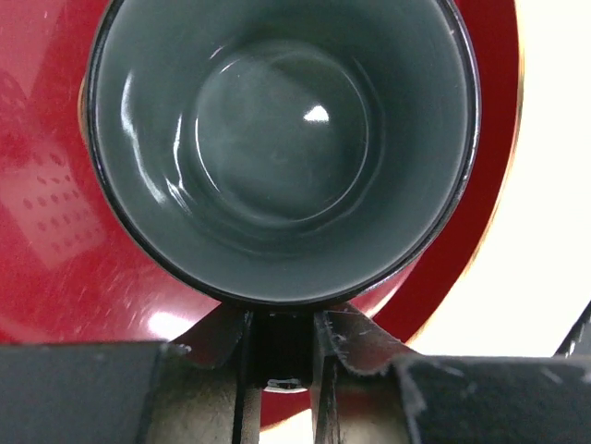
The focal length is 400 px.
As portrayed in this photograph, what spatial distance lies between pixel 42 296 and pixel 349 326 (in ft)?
0.54

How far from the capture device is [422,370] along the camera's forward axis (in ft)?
0.13

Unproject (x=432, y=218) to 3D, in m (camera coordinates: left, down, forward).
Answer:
(-0.033, -0.001, 0.096)

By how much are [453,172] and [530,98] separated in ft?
0.44

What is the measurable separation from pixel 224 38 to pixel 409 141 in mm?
61

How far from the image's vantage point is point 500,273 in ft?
0.70

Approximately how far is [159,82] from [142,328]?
130 mm

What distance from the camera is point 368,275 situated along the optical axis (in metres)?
0.10

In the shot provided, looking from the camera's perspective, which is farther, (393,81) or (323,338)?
(393,81)

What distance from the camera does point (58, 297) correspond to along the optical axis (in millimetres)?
186

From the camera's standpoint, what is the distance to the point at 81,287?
186 mm

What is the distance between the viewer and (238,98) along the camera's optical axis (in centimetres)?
12.7

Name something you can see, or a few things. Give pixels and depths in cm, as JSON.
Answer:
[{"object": "dark teal mug", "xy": [281, 138], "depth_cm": 13.0}]

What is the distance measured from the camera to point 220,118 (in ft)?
0.42

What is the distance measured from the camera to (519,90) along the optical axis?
16.5cm

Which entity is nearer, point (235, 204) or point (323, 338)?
point (323, 338)

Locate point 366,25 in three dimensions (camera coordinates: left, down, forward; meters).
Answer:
(-0.019, -0.053, 0.108)

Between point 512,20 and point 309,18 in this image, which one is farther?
point 512,20
